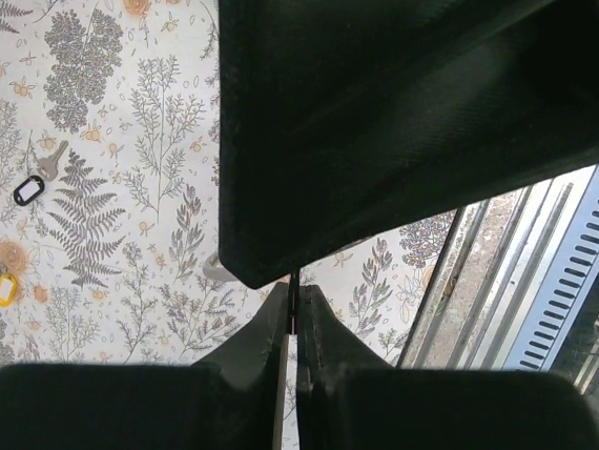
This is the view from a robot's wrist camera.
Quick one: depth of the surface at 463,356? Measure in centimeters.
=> 40.0
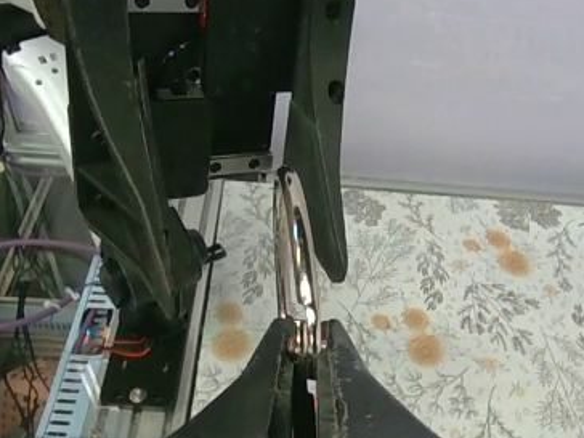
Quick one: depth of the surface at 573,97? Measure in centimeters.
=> 79.4
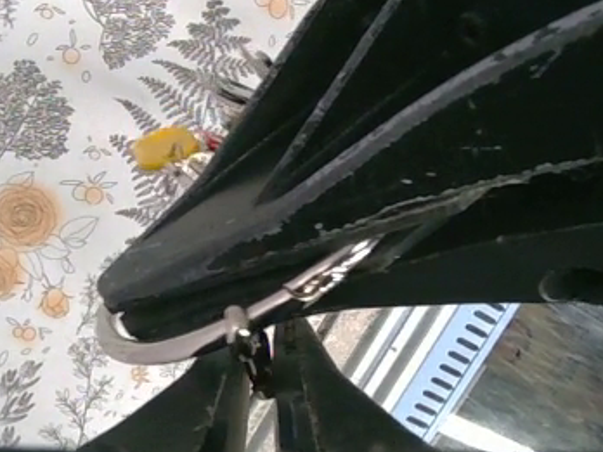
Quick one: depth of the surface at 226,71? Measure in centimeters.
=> 39.9
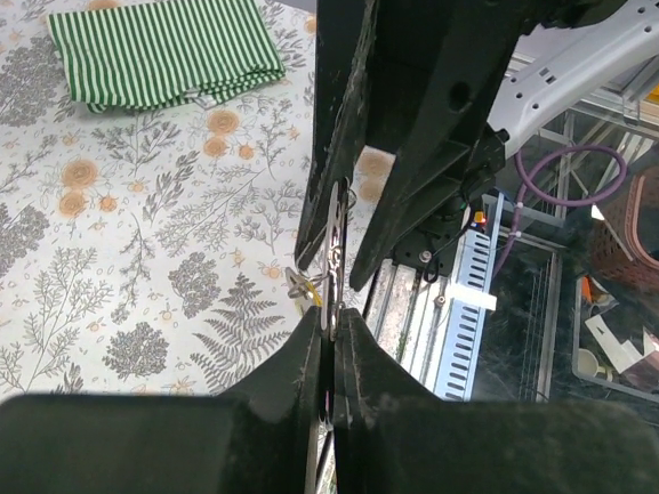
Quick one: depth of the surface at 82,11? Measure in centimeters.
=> 62.0
